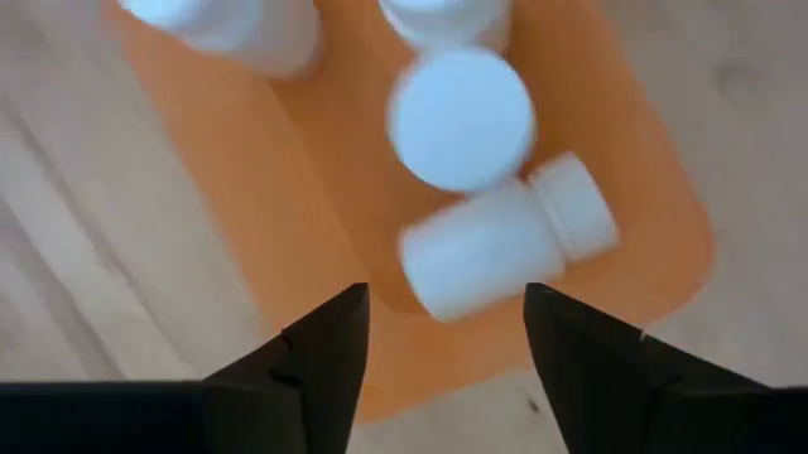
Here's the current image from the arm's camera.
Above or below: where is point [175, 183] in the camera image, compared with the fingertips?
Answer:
In the camera image, point [175, 183] is above the fingertips.
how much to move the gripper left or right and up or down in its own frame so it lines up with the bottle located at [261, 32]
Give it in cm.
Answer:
Move 5.8 cm to the left and 7.0 cm up.
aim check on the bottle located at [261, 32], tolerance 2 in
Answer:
No
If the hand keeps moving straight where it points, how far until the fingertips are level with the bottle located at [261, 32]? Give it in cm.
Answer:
About 5.1 cm along the axis.
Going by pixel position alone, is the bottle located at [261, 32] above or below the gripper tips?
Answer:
In the picture, the bottle located at [261, 32] is above the gripper tips.
